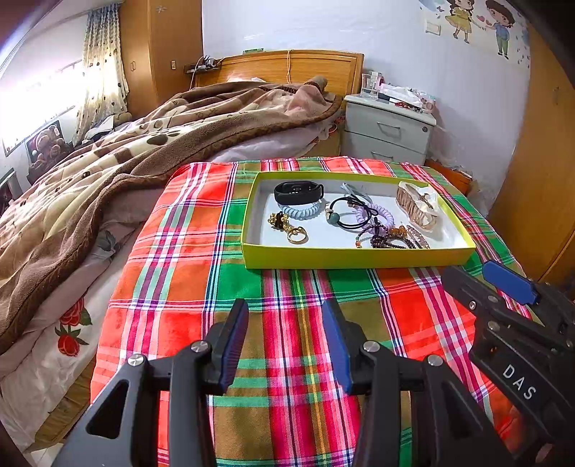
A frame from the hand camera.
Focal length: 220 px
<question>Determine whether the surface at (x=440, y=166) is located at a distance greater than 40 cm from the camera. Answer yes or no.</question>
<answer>yes</answer>
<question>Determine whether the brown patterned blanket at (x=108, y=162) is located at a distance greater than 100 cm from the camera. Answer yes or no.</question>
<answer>no</answer>
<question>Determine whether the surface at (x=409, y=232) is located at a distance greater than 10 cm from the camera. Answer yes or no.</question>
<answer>yes</answer>
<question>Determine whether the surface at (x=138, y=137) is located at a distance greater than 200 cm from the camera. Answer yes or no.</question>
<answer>no</answer>
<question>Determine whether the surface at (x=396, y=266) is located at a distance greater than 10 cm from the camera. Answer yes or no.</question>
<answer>yes</answer>
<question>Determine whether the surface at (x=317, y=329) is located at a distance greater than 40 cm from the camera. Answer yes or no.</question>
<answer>no</answer>
